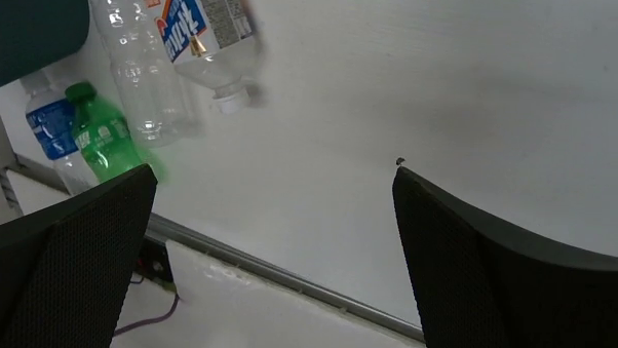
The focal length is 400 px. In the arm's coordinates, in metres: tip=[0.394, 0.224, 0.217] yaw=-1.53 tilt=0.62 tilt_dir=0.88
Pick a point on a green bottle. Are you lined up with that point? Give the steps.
Green bottle: at (101, 133)
Where the gripper would land, going straight down: (407, 38)
Gap right in the picture ≈ -0.337 m
Gap up in the picture ≈ -0.154 m
Picture right, in the arm's axes = (cos(yaw), sin(yaw)) = (cos(-1.53), sin(-1.53)) = (0.041, -0.999)
Picture up, in the arm's axes = (-sin(yaw), cos(yaw)) = (0.999, 0.041)
Move = gap right × picture right + gap up × picture up = -0.337 × (0.041, -0.999) + (-0.154) × (0.999, 0.041) = (-0.168, 0.330) m
Target = tip + move = (0.394, 0.224) + (-0.168, 0.330) = (0.226, 0.554) m
Distance to move = √((-0.168)² + 0.330²) = 0.370 m
Lined up (within 0.02 m)? 0.370 ≥ 0.02, so no
